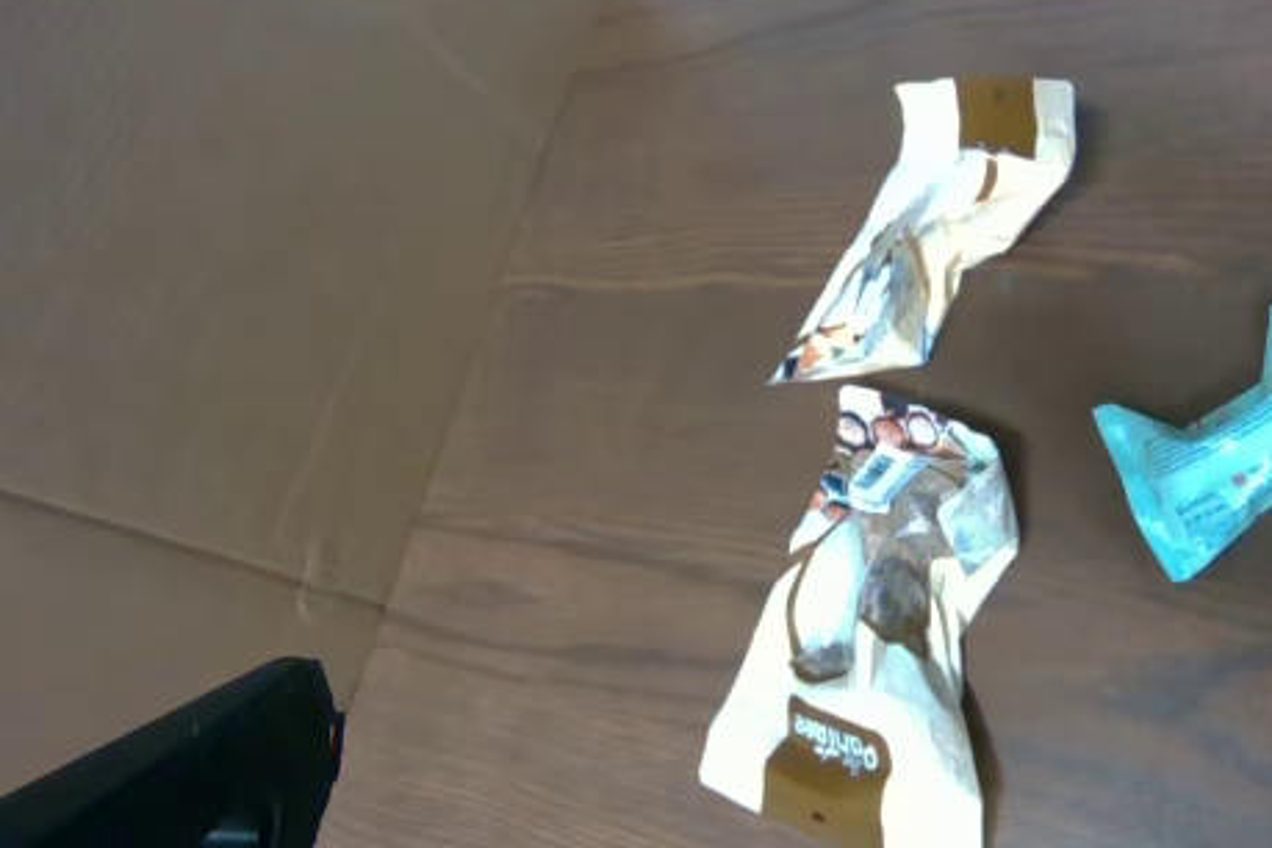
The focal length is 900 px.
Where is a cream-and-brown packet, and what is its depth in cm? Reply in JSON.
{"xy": [838, 749], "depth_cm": 42.2}
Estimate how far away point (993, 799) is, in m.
0.410
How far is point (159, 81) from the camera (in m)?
0.492
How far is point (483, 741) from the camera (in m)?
0.547
